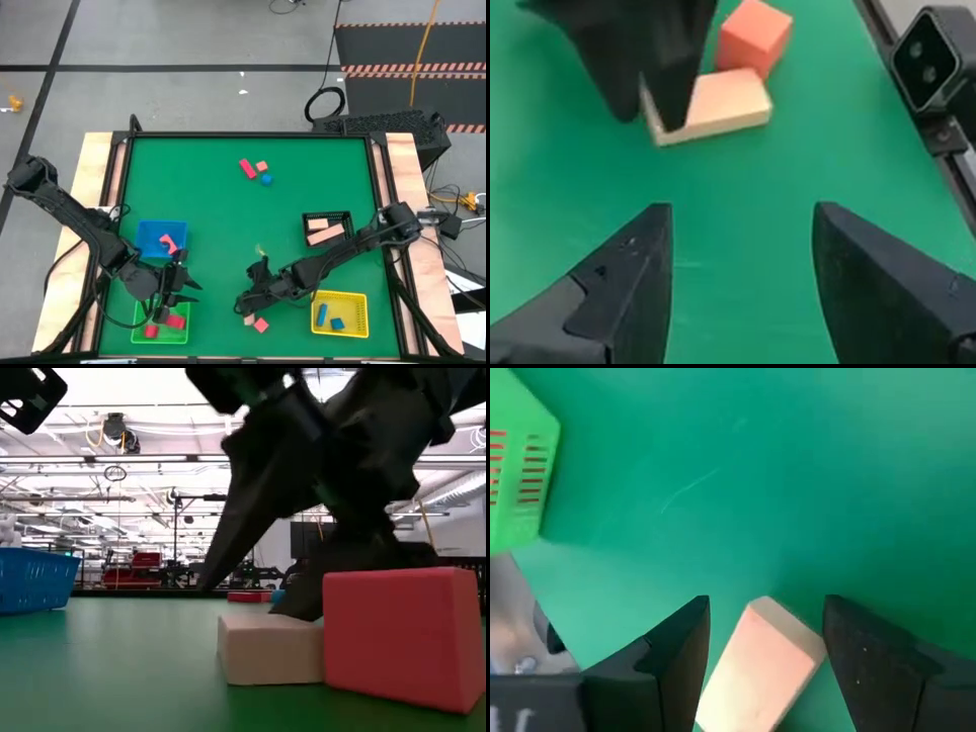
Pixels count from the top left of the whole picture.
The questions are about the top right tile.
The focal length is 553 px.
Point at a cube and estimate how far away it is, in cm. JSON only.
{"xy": [754, 34], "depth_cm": 28.4}
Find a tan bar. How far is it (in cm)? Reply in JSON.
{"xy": [727, 104], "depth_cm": 27.7}
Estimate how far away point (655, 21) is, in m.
0.219
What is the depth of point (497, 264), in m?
0.235
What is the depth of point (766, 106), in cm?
28.1
